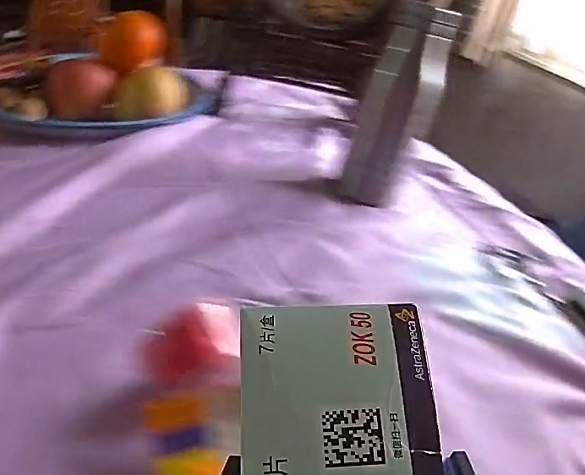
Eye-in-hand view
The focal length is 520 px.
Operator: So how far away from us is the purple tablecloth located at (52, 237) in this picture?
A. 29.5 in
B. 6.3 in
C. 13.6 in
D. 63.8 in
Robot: C.
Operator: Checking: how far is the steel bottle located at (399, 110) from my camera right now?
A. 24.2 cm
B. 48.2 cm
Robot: B.
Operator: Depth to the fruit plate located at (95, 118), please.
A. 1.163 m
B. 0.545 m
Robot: B.
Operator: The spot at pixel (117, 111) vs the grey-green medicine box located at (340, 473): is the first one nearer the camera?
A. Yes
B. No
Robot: B.
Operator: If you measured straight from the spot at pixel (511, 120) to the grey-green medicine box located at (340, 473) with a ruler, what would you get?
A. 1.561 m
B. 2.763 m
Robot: A.
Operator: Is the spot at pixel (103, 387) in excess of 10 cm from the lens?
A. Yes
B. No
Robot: A.
